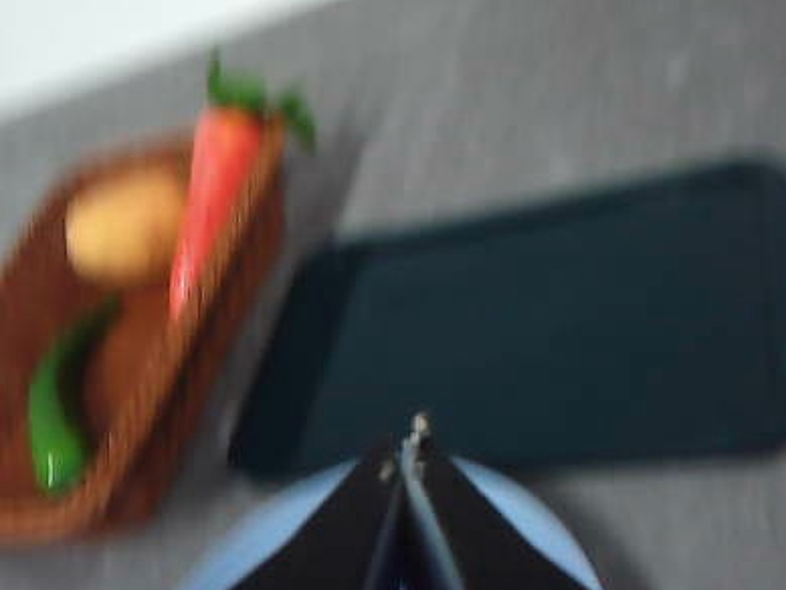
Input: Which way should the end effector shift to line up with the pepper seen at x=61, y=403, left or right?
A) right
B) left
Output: B
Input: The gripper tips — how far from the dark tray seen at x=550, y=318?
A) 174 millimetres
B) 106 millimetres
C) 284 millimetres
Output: C
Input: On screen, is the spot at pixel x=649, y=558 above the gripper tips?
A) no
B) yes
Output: A
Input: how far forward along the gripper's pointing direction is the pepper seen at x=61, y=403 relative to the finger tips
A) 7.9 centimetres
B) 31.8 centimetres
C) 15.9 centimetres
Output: B
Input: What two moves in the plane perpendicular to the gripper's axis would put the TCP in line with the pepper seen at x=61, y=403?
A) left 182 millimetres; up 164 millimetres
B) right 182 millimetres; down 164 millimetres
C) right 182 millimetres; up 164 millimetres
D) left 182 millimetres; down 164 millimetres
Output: D
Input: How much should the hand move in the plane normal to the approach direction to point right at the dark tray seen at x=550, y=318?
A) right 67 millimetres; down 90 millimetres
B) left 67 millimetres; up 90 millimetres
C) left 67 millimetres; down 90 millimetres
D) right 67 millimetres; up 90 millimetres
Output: A
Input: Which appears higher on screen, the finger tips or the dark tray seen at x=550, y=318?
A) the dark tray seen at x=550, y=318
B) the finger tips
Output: A
